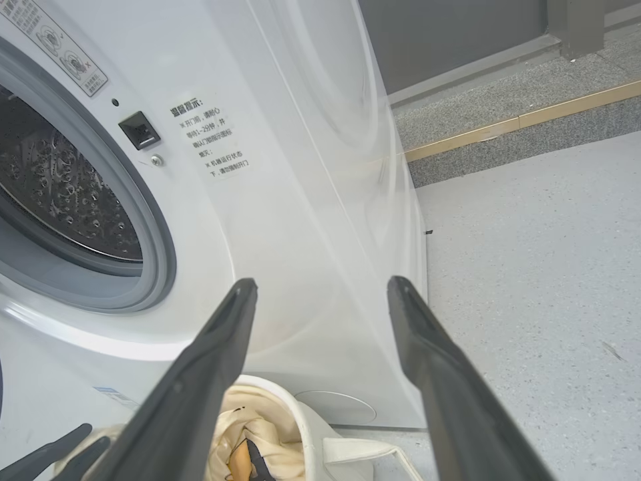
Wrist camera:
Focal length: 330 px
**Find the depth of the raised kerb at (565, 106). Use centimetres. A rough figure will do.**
73 centimetres

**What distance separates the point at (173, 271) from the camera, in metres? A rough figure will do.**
0.34 metres

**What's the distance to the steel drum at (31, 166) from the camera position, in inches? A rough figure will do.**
19 inches

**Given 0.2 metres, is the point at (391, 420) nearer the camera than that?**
No

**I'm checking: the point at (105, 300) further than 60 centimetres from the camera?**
No

